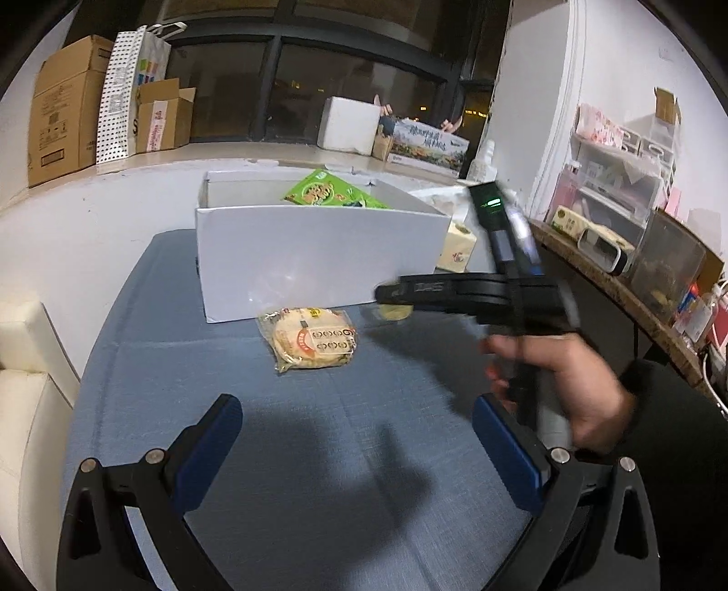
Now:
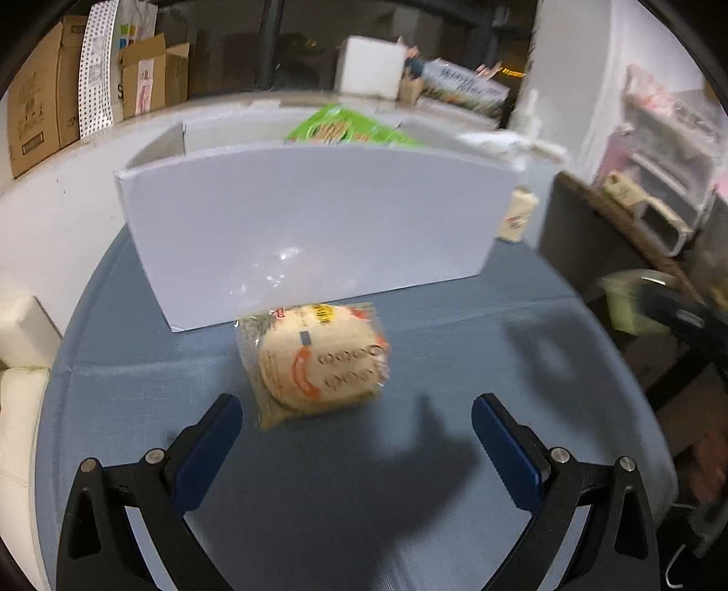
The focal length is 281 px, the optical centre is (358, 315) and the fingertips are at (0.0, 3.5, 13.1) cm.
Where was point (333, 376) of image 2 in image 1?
[322, 343]
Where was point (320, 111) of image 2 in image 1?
[310, 174]
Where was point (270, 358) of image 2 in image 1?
[282, 334]
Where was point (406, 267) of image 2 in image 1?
[368, 288]
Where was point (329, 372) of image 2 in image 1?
[319, 341]
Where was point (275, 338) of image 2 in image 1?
[284, 323]
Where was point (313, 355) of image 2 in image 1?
[309, 332]
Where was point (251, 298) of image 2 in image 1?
[266, 303]
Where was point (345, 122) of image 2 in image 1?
[329, 185]
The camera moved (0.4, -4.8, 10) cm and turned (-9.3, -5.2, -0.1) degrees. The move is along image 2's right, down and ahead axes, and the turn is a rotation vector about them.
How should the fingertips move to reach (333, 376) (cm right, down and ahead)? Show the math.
Match in image 1: (322, 343)
Lens distortion: small
With the camera's turn undone = (322, 343) rotated by (9.3, 5.2, 0.1) degrees = (348, 297)
Disparity in y = 297 - 376 = -79 px
Pixels from centre = 297 - 315 = -18 px
Depth = (focal length · move down - pixels from centre · move ahead) / disparity = (281 · (-4.8) - (-18) · 10) / (-79) = (-1348.8 - (-180)) / (-79) = -1168.8 / (-79) = 14.8 cm
Right of the camera = (x - centre x) · depth / focal length = (333 - 358) · 14.8 / 281 = -1.3 cm
Down from the camera = (y - centre y) · depth / focal length = (376 - 315) · 14.8 / 281 = 3.2 cm
Offset = (right, down, depth) - fingertips = (-1.3, 3.2, 14.8) - (0.0, 3.5, 13.1) = (-1.3, -0.3, 1.7) cm
Between the fingers? no
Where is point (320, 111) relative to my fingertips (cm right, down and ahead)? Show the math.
Match in image 1: (310, 174)
Lens distortion: too large to triangulate
Depth ≈ 23.0 cm
Right of the camera ≈ -4.0 cm
Down from the camera ≈ -20.9 cm
Offset = (right, down, depth) - fingertips = (-4.0, -20.9, 23.0) - (0.0, 3.5, 13.1) = (-4.0, -24.4, 9.9) cm
Between the fingers? no
